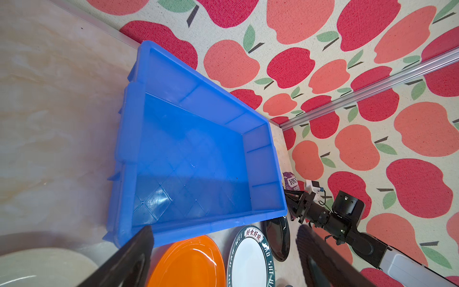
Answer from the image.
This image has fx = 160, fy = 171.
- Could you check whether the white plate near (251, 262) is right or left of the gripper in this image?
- Right
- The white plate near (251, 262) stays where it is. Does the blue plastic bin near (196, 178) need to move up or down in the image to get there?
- Down
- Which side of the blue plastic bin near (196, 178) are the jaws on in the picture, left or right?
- Right
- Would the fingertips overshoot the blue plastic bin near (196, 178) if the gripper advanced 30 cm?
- Yes
